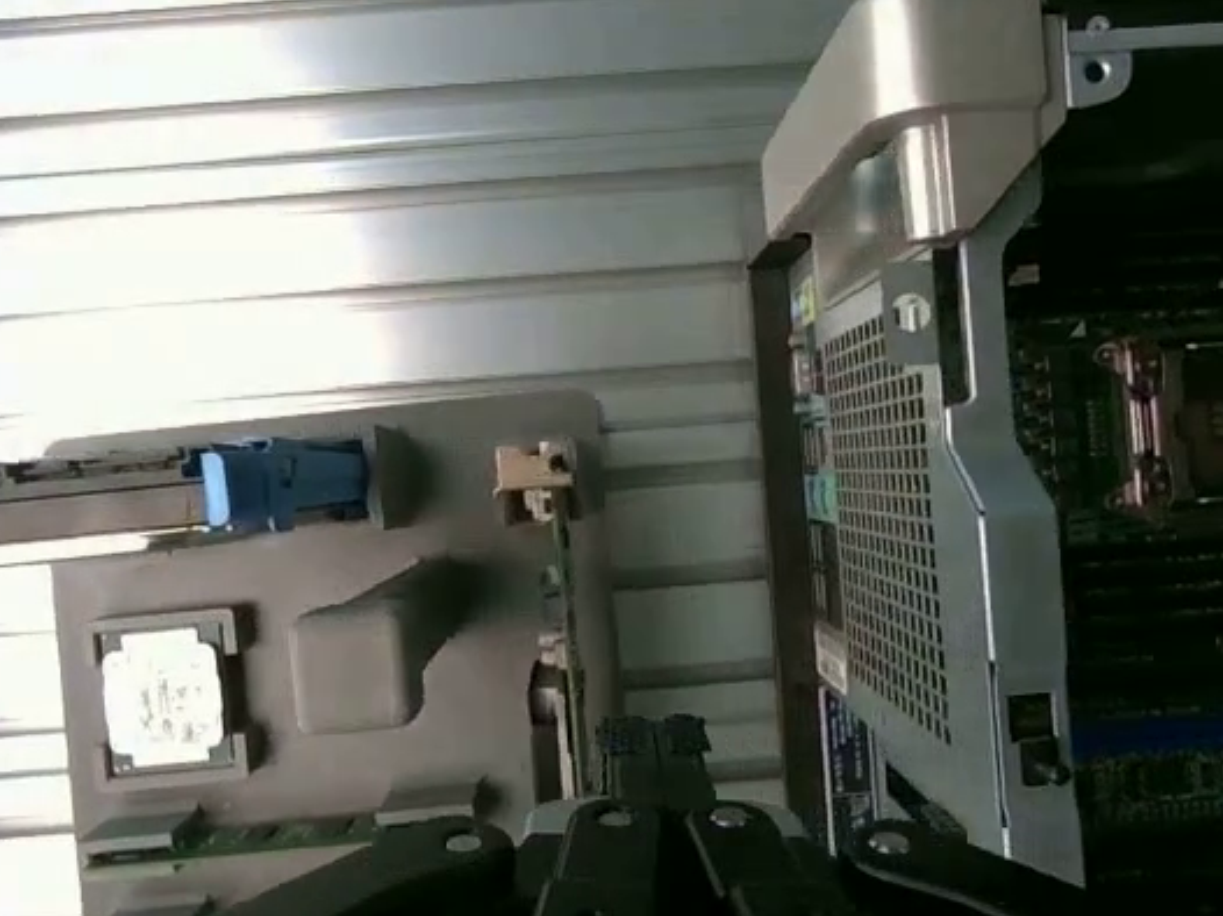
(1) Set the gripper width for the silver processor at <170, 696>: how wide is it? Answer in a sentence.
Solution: Width-wise, the silver processor at <170, 696> comes in at 4.4 cm.
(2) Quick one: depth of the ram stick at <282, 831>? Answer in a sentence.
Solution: The z-distance from the camera to the ram stick at <282, 831> is 34.8 cm.
